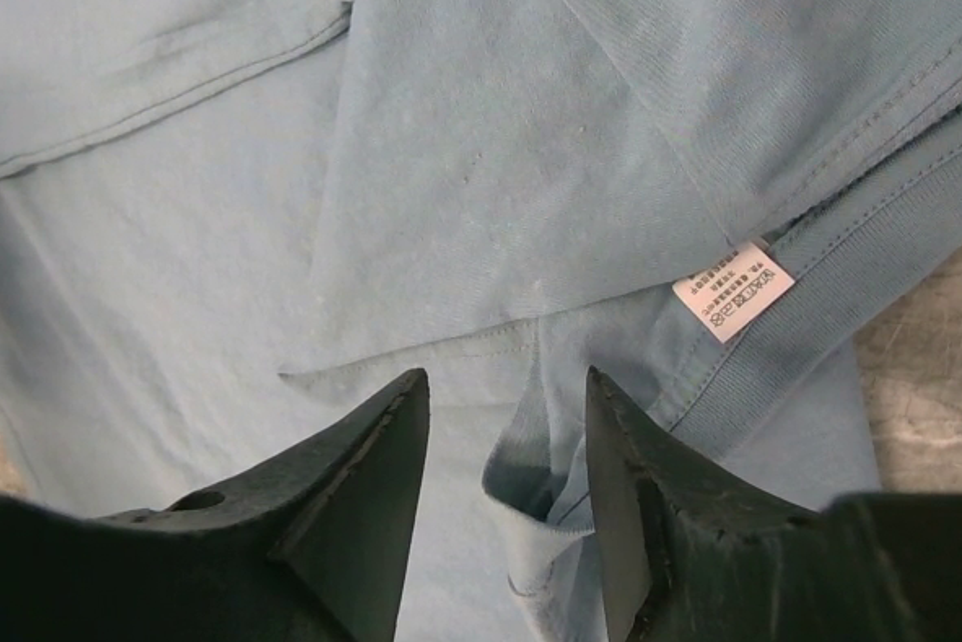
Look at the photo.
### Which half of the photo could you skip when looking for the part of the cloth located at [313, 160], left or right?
right

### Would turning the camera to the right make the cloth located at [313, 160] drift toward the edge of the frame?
yes

